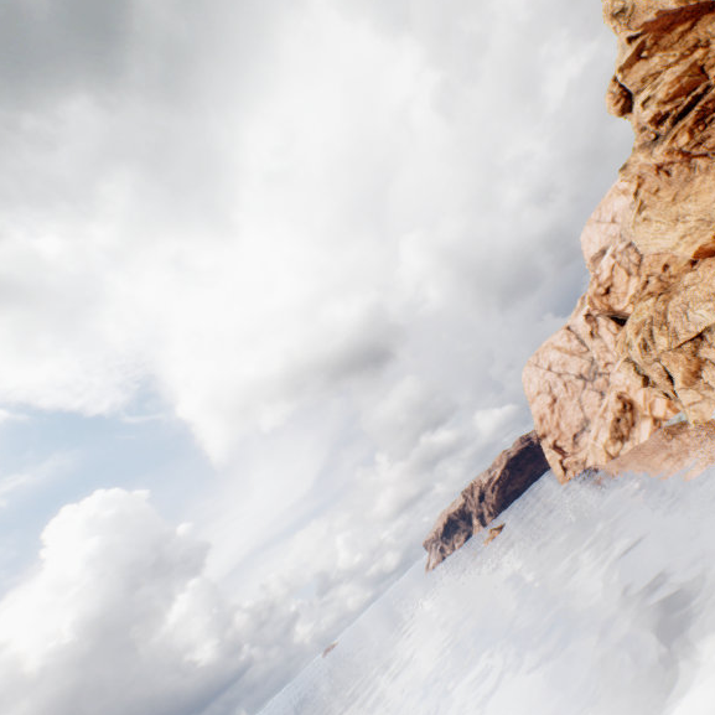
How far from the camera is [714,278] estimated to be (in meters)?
46.3

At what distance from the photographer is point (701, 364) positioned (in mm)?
47296

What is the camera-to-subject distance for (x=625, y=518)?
4041 cm

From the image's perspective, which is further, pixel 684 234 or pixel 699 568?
pixel 684 234

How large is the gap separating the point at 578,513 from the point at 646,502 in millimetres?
20150

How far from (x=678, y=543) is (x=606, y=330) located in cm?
5830

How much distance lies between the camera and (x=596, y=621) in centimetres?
2792

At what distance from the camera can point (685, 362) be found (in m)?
48.5

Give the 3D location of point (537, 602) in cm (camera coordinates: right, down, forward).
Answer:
(1890, 2562, 4033)

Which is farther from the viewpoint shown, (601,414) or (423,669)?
(601,414)

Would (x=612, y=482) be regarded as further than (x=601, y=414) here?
No

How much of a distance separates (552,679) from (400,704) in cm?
3141

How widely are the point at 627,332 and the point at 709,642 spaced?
49.3 m

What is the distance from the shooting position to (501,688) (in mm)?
31040

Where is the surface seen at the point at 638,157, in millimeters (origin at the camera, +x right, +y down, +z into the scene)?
(33483, -23575, 45731)

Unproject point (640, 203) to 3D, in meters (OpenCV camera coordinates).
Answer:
(37.57, -20.27, 51.03)

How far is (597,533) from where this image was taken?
43.4 metres

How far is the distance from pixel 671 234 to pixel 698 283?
704cm

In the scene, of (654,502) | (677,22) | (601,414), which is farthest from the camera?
(601,414)

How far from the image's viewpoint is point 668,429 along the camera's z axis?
56694 mm

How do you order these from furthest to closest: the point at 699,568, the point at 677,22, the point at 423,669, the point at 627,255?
the point at 627,255 → the point at 423,669 → the point at 677,22 → the point at 699,568

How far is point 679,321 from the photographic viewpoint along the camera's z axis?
49.5 metres

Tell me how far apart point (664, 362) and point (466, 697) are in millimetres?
45560
